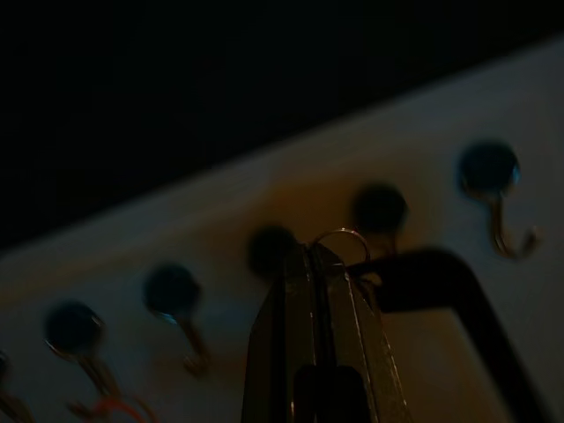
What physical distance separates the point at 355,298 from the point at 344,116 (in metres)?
0.076

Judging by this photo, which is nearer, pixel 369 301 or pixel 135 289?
pixel 369 301

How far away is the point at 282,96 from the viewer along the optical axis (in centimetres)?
13.4

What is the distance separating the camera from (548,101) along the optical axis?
12.7cm

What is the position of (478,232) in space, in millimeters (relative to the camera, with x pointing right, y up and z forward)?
(69, -6, 125)

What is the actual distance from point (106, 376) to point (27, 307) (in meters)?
0.041

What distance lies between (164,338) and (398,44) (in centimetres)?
14.2

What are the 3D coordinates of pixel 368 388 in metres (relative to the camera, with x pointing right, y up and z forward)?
(0.015, -0.031, 0.064)

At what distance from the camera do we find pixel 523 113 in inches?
5.00

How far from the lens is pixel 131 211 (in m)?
0.135

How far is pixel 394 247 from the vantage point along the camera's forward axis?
0.126 metres

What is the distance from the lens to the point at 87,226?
5.36 inches

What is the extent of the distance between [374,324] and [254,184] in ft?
0.241

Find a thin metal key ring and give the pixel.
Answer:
(341, 234)

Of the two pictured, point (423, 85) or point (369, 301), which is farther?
point (423, 85)

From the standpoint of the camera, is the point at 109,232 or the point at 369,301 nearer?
the point at 369,301

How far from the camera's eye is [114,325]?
13.6cm

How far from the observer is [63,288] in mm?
136
